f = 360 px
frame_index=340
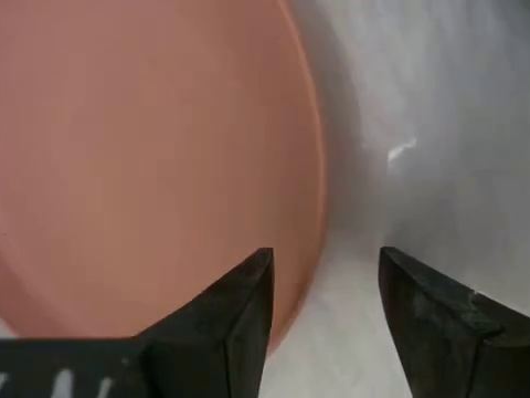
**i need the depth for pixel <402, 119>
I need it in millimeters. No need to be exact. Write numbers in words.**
Ninety-eight millimetres.

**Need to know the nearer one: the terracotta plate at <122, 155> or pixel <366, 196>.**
Pixel <366, 196>.

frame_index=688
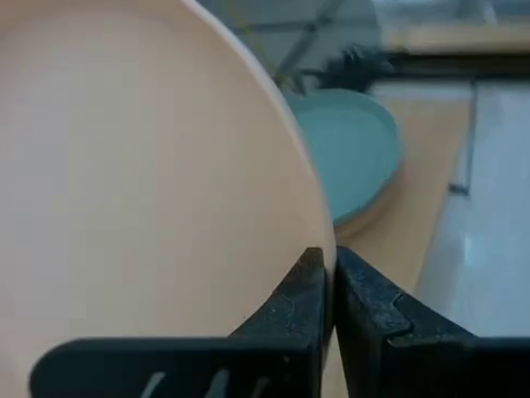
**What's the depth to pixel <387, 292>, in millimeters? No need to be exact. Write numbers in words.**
Seventy millimetres.

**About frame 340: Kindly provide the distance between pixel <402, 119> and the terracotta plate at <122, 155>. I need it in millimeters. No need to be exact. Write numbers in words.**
One hundred seven millimetres.

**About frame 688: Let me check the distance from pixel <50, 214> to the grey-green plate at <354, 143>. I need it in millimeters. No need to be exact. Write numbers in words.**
Two hundred fifty-one millimetres.

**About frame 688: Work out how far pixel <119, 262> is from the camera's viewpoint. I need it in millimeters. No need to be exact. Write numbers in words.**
One hundred forty-three millimetres.

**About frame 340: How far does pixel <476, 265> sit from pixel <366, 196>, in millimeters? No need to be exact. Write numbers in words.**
Thirty-eight millimetres.

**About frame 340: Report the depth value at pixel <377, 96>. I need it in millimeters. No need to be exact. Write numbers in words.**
One hundred millimetres.

